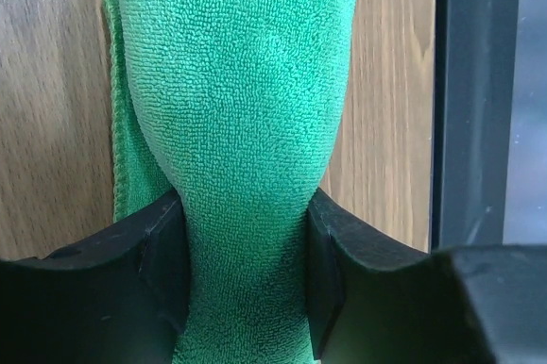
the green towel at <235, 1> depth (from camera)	90 millimetres
